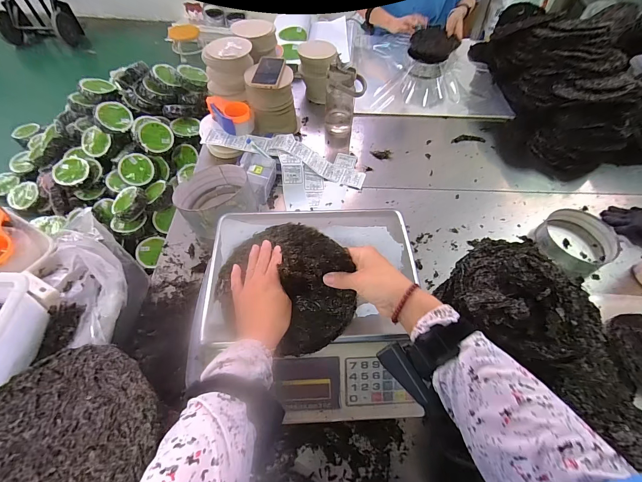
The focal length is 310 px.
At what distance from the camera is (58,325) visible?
553 millimetres

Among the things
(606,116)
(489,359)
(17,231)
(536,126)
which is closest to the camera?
(489,359)

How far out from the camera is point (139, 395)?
12.43 inches

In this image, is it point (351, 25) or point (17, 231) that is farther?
point (351, 25)

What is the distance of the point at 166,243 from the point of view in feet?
2.858

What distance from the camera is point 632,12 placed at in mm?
1274

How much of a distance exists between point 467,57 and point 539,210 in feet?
3.381

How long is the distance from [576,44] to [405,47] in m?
0.654

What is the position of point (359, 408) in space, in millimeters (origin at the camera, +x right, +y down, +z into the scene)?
(58, 254, 467)

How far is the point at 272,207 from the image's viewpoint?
948 mm

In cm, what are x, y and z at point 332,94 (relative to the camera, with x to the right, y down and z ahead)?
(4.1, -52.4, 110.2)

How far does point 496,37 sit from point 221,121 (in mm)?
1229

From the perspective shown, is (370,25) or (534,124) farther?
(370,25)

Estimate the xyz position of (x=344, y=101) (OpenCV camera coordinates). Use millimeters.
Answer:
(85, -498, 1102)

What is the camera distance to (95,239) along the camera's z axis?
0.660 metres

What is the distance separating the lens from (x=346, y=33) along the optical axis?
1518 mm

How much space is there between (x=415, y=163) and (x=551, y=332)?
2.586ft

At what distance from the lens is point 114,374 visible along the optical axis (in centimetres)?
33.2

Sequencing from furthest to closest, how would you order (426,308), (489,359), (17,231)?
(17,231) → (426,308) → (489,359)

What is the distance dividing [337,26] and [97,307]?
5.368 ft

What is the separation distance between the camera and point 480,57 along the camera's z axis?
149.2cm

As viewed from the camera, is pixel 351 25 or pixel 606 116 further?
pixel 351 25

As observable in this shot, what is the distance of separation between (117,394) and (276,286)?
0.666 ft
